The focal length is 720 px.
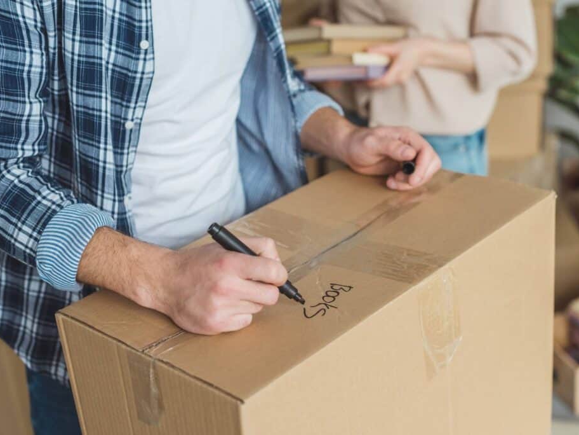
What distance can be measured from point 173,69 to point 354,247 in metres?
0.29

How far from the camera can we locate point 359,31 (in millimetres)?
1376

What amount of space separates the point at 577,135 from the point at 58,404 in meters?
2.66

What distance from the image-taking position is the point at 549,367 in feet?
2.75

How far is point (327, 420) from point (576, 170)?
2.63m

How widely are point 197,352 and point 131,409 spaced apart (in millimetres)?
82

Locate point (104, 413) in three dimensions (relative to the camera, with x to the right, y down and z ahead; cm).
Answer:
(-16, 17, 62)

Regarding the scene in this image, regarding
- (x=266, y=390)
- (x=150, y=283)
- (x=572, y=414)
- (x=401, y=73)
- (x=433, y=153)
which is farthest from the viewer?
(x=572, y=414)

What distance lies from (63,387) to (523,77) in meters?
1.12

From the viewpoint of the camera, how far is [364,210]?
0.81m

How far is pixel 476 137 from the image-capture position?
4.94 feet

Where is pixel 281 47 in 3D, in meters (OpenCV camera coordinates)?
(-0.01, -0.22, 0.94)

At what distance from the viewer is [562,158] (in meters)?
3.07

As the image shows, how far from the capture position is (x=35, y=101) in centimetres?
70

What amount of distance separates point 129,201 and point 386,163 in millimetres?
315

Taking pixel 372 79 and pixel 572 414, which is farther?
pixel 572 414

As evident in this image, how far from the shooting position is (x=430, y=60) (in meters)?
1.40

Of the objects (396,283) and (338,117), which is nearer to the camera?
(396,283)

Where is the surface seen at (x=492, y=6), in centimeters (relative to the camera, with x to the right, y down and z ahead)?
(39, -40, 139)

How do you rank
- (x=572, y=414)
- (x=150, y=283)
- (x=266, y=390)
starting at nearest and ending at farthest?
1. (x=266, y=390)
2. (x=150, y=283)
3. (x=572, y=414)

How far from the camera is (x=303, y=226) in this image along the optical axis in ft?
2.56

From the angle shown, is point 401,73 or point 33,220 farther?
point 401,73

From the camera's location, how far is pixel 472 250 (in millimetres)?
679
